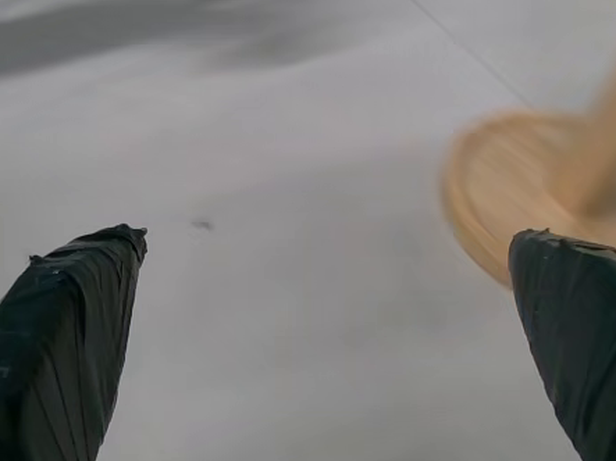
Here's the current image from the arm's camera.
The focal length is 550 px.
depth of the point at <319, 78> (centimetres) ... 32.3
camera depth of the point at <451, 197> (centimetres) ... 26.5
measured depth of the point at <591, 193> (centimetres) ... 24.8
